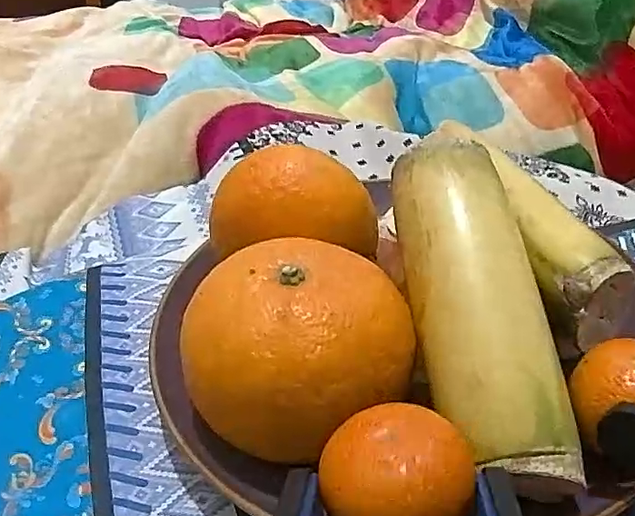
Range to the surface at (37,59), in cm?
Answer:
~64.3 centimetres
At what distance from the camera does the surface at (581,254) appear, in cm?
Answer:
~15.8 centimetres
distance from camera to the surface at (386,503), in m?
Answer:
~0.100 metres
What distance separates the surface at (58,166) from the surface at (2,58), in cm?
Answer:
~32.3 centimetres
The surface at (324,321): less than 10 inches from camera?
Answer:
Yes
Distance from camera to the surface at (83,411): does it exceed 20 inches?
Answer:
No
